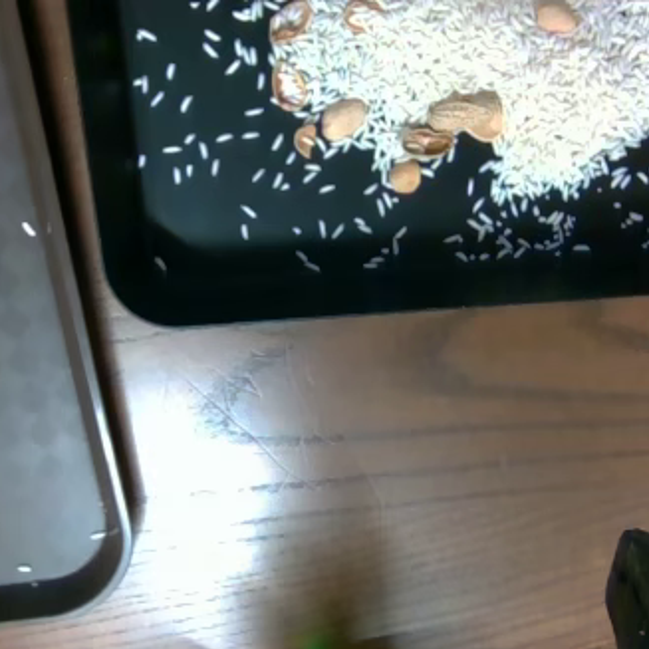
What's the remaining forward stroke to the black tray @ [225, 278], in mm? About 189 mm along the axis.
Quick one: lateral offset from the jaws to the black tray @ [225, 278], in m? It's 0.023 m to the left.
